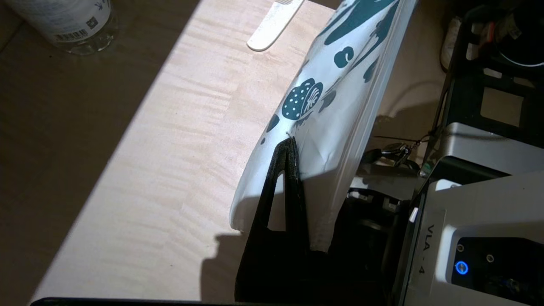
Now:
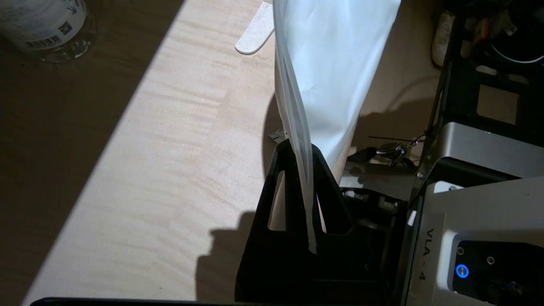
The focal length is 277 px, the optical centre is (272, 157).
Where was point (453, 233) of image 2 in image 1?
[452, 229]
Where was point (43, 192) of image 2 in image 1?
[66, 173]
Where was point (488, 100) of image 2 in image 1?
[492, 102]
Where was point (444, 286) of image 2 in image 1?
[442, 279]
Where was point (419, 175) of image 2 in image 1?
[422, 173]
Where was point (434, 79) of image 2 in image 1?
[441, 81]
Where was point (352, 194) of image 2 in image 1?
[357, 195]
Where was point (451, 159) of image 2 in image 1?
[454, 158]
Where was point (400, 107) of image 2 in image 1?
[407, 111]
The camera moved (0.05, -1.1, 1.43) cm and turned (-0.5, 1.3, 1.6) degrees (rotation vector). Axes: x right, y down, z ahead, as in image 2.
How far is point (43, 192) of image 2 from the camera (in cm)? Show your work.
Same point in image 1: (66, 173)
Lens distortion: small
Without the rotation = (66, 173) rotated by (0.5, -1.3, -1.6) degrees = (57, 177)
Disparity in y = 177 − 192 = -15 px
Pixels from centre = 177 − 157 = 20 px
Depth = (focal length × move down − pixels from centre × move ahead) ÷ disparity = (277 × (-1.1) − 20 × 1.43) ÷ (-15) = (-304.7 − 28.6) ÷ (-15) = -333.3 ÷ (-15) = 22.2 cm
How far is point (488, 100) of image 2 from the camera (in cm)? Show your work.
Same point in image 1: (492, 102)
Lens distortion: small
Without the rotation = (492, 102) rotated by (0.5, -1.3, -1.6) degrees = (481, 95)
Disparity in x = 481 − 488 = -7 px, too small to triangulate
Depth ≈ 39.4 cm
